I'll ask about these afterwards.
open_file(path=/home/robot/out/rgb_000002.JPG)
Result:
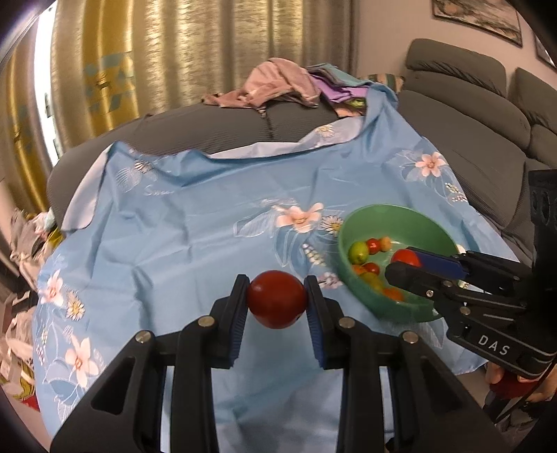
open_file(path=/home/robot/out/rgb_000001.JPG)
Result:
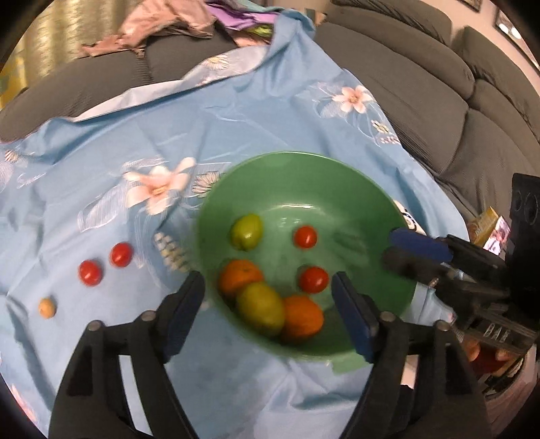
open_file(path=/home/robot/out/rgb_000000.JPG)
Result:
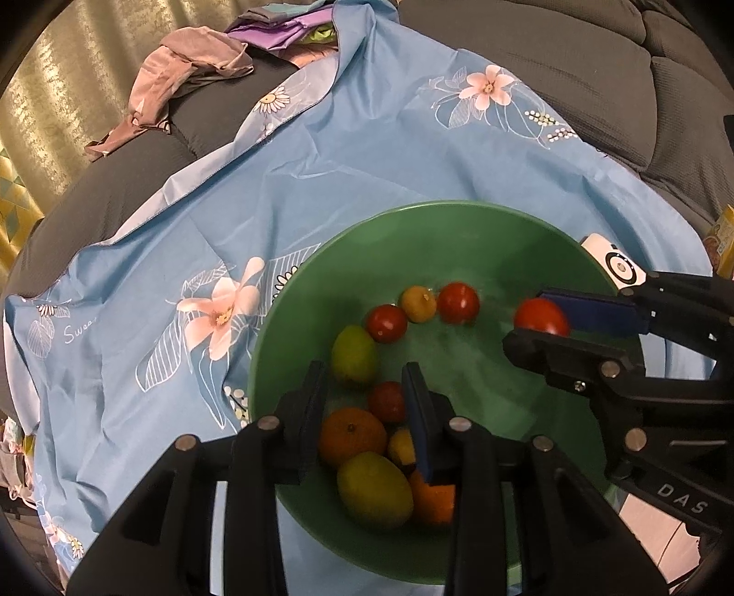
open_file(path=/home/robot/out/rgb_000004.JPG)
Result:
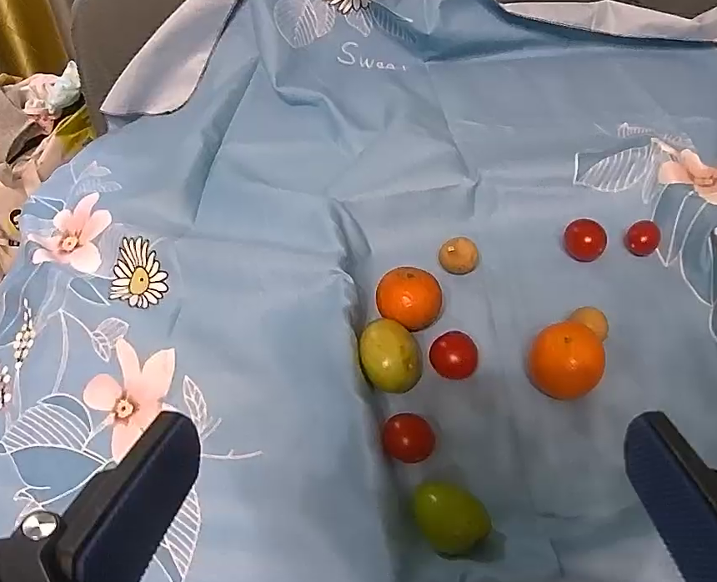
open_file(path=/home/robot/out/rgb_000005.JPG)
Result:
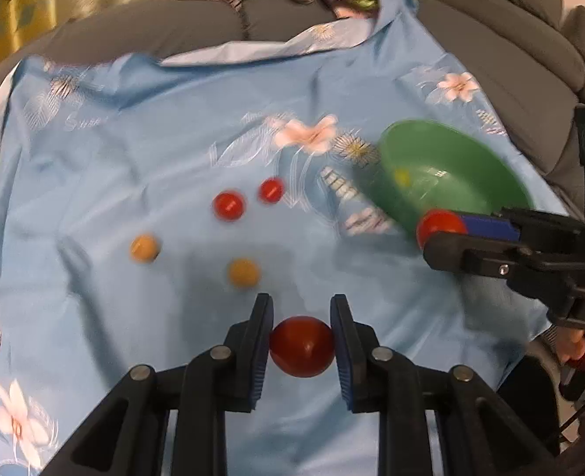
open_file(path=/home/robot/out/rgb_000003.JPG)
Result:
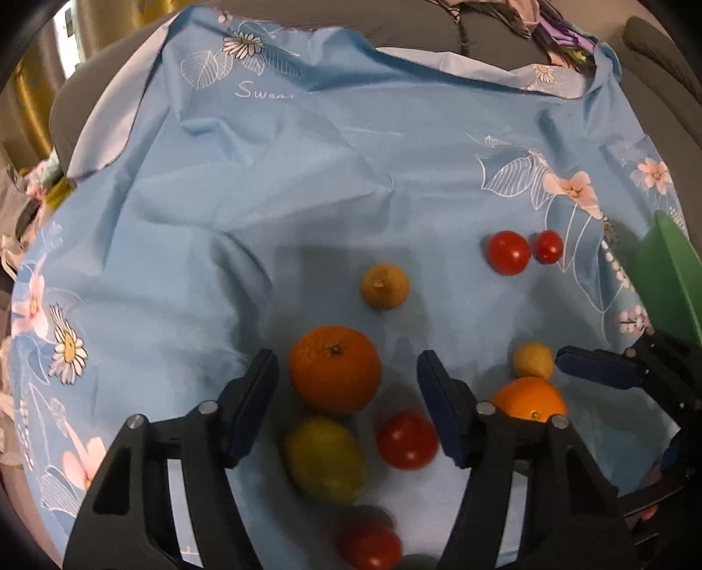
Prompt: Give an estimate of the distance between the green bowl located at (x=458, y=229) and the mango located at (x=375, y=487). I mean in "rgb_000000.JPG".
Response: Roughly 159 mm

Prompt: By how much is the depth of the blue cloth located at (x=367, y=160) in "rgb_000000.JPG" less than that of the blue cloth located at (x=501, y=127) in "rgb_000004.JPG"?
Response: 90 mm

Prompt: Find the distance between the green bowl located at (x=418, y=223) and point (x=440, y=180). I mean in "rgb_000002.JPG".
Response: Roughly 370 mm

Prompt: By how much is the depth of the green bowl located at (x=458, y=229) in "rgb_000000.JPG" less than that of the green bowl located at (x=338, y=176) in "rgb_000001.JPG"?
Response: 54 mm

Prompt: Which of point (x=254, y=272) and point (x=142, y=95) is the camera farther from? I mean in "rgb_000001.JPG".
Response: Point (x=142, y=95)

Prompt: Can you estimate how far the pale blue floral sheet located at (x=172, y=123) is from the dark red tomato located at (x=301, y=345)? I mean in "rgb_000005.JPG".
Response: Roughly 377 mm

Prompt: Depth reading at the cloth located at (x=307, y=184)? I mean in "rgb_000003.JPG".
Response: Roughly 159 mm

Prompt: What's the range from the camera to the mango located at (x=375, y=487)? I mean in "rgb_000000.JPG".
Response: Roughly 108 mm

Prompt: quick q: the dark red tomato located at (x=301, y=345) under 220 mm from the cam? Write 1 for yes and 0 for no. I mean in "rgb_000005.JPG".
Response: 1

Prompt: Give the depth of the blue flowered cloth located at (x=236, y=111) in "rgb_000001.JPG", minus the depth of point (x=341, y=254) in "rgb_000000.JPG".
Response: 232 mm

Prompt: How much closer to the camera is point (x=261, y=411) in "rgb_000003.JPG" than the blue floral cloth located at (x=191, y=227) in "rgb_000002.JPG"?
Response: 312 mm

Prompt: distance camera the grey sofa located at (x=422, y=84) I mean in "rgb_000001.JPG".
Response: Roughly 442 mm

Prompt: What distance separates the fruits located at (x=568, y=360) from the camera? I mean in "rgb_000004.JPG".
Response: Roughly 260 mm

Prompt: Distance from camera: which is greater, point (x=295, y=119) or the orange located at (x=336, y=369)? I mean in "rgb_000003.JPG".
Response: Point (x=295, y=119)

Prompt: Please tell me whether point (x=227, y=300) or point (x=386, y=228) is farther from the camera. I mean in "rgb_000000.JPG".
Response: Point (x=227, y=300)

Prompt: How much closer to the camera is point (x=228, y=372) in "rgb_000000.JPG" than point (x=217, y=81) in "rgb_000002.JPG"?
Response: 615 mm

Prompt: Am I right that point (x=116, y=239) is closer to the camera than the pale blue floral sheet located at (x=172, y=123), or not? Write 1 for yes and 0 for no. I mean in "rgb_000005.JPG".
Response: 1

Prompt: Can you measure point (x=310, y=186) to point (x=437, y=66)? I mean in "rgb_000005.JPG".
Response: Roughly 644 mm

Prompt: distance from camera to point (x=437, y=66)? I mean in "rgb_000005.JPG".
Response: Roughly 565 mm

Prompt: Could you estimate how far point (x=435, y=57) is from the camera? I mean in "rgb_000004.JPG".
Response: Roughly 567 mm

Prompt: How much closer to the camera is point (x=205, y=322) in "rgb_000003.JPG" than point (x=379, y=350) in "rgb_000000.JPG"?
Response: 89 mm

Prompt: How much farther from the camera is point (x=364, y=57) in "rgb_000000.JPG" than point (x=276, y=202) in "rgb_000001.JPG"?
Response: 153 mm

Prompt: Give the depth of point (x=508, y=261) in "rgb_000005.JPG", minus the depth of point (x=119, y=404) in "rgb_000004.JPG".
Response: -227 mm

